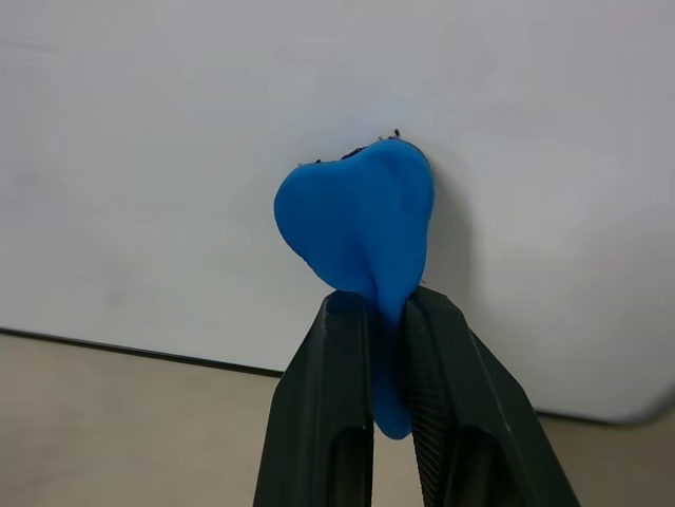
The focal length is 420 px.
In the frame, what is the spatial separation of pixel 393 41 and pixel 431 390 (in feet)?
0.223

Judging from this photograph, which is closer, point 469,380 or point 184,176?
point 469,380

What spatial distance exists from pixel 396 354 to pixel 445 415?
0.027 m

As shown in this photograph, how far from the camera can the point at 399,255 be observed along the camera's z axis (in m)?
0.087

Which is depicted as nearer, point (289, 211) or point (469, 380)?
point (469, 380)

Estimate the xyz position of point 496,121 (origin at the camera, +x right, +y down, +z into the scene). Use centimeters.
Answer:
(3.6, -2.9, 9.0)

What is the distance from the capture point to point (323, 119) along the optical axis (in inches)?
3.82

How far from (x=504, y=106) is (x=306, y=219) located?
1.91 inches

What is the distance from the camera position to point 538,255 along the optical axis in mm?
103

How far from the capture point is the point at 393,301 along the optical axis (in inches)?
3.47

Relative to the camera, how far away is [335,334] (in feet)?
0.244

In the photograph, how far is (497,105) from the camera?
0.088m

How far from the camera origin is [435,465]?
66mm

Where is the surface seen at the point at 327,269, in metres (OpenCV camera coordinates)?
(-0.001, 0.004, 0.092)

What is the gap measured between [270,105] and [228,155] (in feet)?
0.057

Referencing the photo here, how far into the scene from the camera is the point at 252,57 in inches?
3.57

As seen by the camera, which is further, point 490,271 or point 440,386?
point 490,271
